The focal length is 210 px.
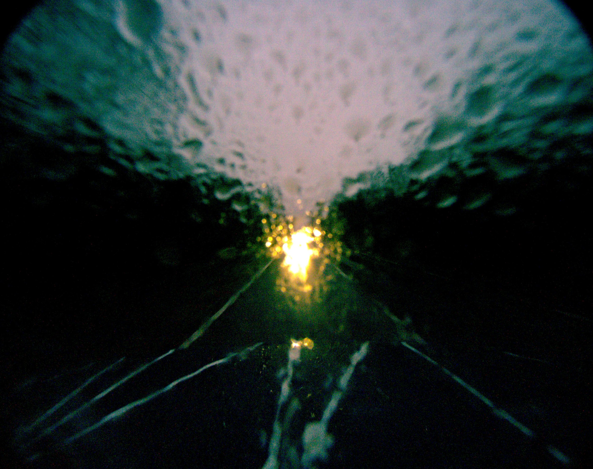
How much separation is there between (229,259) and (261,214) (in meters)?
33.6

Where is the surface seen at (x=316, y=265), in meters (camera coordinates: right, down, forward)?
(1.04, 1.53, 11.30)

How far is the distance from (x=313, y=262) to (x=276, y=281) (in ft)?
16.3

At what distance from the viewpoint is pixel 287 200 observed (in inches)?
2313

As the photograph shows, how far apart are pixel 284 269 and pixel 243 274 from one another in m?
2.04

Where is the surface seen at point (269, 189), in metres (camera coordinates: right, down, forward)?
(-7.41, -12.36, 55.08)

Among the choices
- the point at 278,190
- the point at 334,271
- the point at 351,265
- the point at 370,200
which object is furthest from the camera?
the point at 278,190

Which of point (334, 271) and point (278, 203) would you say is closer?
point (334, 271)

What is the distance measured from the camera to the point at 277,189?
191ft

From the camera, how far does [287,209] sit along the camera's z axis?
188ft

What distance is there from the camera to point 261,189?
177 ft

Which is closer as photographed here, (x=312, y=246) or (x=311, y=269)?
(x=311, y=269)

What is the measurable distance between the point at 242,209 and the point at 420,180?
3191cm

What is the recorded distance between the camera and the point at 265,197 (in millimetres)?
54586

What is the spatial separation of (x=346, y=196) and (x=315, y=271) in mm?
59916

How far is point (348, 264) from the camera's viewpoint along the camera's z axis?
1144 centimetres

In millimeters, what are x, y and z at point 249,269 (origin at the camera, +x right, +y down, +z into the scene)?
(-2585, 1751, 11295)

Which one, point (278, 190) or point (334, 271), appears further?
point (278, 190)

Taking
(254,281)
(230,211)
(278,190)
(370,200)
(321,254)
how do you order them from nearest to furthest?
1. (254,281)
2. (321,254)
3. (230,211)
4. (370,200)
5. (278,190)

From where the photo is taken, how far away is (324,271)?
908cm

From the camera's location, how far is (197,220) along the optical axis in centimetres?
2208

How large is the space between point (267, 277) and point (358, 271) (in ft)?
13.3

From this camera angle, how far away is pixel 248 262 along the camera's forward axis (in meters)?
14.5
